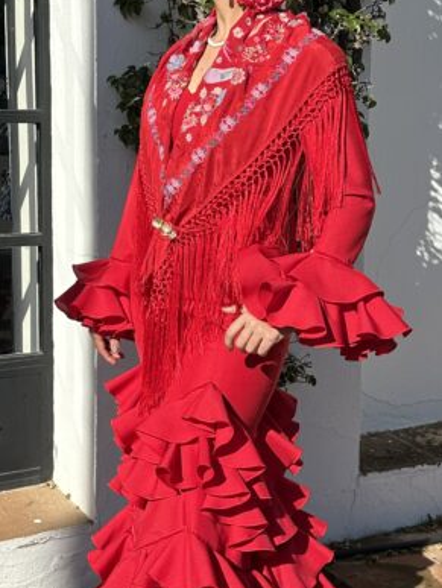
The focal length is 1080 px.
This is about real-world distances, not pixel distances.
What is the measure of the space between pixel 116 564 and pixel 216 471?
0.49m

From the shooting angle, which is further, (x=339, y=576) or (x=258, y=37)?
(x=339, y=576)

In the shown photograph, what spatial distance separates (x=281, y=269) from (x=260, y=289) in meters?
0.08

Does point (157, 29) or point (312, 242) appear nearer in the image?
point (312, 242)

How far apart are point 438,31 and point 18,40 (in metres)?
1.74

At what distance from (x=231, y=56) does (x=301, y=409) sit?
1.67 meters

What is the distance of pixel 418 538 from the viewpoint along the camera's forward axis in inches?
162

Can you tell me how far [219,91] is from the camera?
97.7 inches

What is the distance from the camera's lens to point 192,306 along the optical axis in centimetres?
255

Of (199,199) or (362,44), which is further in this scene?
(362,44)

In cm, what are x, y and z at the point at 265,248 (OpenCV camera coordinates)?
(10, -11, 248)

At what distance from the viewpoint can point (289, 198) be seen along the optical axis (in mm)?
2521

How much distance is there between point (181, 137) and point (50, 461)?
1.64 m

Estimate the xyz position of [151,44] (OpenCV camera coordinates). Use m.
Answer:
(-0.22, -0.79, 3.40)

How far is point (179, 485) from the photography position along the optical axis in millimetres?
2521

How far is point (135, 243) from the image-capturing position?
9.05 ft

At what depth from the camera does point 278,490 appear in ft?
8.92

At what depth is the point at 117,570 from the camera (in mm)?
2713

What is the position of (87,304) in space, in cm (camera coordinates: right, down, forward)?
(-34, 3, 278)

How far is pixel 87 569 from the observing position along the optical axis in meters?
3.56

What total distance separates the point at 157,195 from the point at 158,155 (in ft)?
0.31
